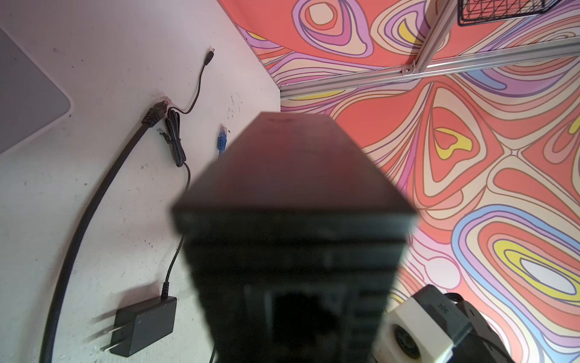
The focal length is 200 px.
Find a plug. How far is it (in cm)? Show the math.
Position in the image: (143, 320)
Edge pixels: (129, 306), (150, 344)
Size in pixels = √((150 - 129)² + (344 - 306)²) = 43 px
True size ≈ 4.2 cm
Depth = focal length · true size / size in pixels = 200 · 4.2 / 43 = 19.5 cm
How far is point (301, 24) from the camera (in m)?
0.492
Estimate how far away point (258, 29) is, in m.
0.497
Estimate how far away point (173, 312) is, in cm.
23.0
